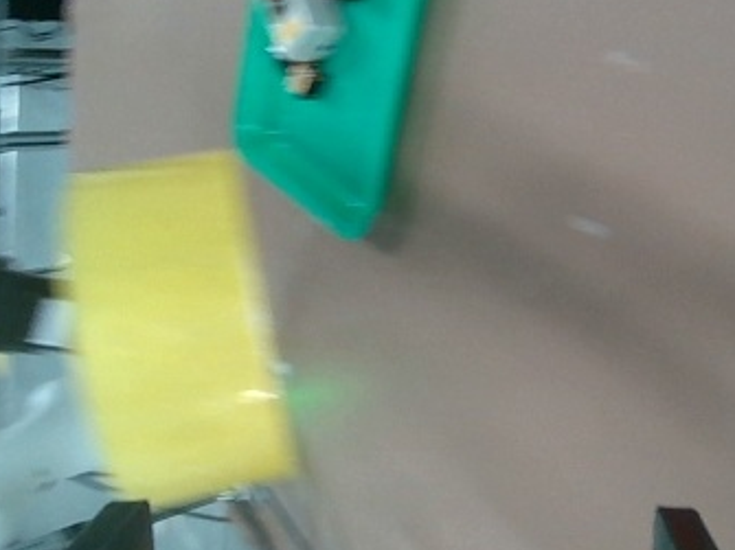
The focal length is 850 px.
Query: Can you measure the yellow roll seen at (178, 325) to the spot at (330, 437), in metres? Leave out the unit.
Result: 0.735
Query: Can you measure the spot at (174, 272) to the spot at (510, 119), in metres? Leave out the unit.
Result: 0.466
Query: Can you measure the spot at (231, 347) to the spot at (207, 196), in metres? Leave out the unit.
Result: 0.050
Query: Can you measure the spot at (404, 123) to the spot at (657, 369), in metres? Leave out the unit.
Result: 0.335
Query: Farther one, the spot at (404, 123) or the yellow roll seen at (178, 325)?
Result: spot at (404, 123)
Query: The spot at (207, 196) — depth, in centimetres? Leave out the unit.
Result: 28.0
